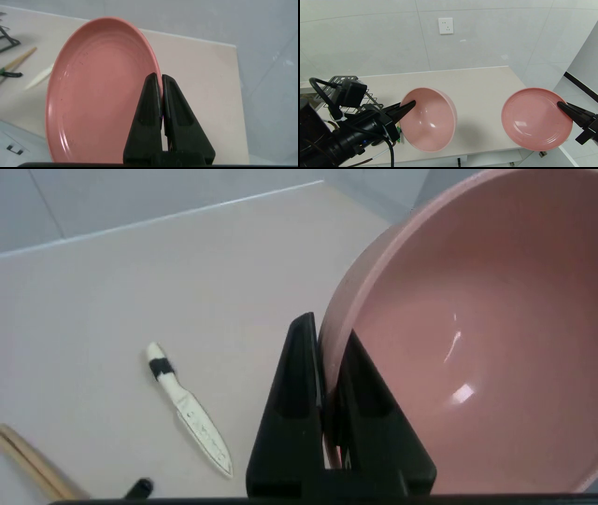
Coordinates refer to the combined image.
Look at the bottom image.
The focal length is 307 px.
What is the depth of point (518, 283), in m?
0.145
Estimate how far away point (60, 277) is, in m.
0.472
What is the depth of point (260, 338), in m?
0.459
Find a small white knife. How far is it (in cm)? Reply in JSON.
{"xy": [190, 414], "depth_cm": 35.5}
